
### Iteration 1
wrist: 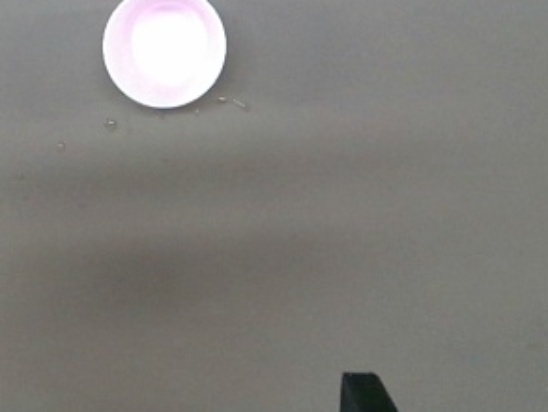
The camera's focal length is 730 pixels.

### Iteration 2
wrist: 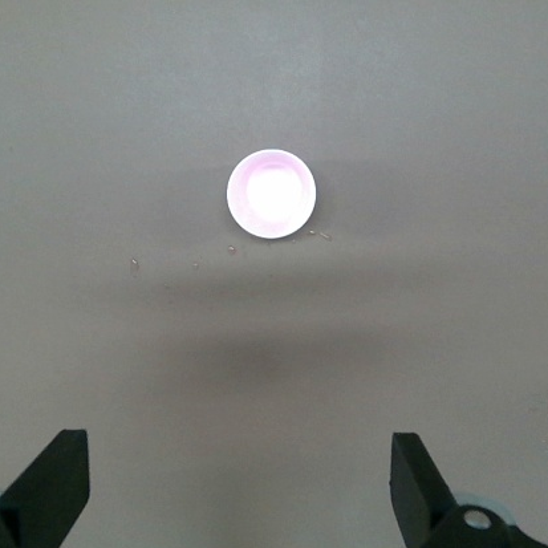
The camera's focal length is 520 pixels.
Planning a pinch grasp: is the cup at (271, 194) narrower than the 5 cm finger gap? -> no
